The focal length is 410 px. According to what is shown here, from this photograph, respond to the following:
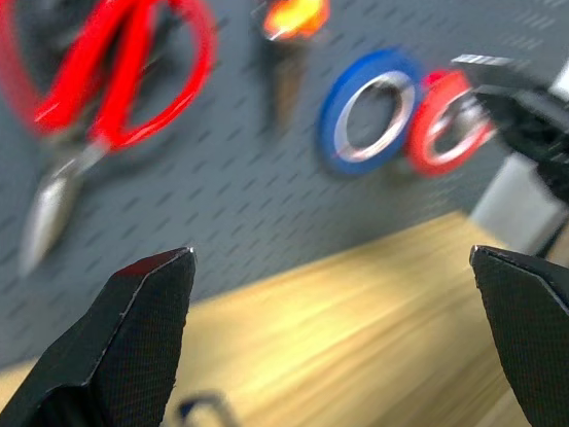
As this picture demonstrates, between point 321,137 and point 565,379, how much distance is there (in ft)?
0.91

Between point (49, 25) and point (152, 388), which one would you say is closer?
point (152, 388)

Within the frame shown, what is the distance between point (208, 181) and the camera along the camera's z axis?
293mm

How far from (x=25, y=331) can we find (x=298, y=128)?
250 millimetres

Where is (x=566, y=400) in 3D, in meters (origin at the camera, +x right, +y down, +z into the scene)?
(0.049, 0.032, 0.066)

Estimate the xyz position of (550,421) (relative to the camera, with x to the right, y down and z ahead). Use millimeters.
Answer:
(49, 38, 70)

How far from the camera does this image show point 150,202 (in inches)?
10.76

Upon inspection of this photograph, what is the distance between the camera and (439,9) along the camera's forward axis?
1.065 ft

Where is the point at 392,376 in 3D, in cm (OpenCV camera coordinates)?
(10.4, 15.7, 37.9)

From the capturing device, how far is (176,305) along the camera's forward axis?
9.1 centimetres

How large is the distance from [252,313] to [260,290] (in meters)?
0.03

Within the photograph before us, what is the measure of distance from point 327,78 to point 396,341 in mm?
275

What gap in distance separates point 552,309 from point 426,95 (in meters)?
0.32

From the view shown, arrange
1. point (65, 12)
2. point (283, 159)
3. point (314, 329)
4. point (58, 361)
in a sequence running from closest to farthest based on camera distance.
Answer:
point (58, 361) → point (65, 12) → point (283, 159) → point (314, 329)

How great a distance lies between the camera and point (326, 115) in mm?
311

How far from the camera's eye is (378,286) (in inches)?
18.52

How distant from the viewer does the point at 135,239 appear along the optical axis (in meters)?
0.28

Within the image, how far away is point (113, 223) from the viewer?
266mm

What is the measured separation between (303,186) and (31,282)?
0.721ft

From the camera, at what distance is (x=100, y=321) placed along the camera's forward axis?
0.07 meters

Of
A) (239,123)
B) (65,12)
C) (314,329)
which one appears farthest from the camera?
(314,329)

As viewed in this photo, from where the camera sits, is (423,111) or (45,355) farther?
(423,111)
